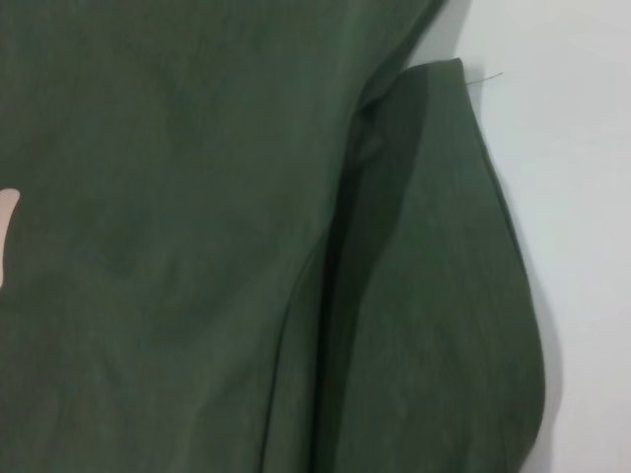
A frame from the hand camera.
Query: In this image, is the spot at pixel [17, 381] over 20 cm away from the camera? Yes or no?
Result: Yes.
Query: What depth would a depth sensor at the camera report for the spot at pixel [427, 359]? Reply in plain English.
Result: Its depth is about 21.5 cm.
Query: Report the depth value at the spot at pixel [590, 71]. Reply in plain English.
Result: The spot at pixel [590, 71] sits about 23.3 cm away.
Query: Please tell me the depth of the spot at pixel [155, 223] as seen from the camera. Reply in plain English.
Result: The camera is 25.3 cm from the spot at pixel [155, 223].
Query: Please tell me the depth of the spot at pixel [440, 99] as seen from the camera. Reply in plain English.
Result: The spot at pixel [440, 99] sits about 24.1 cm away.
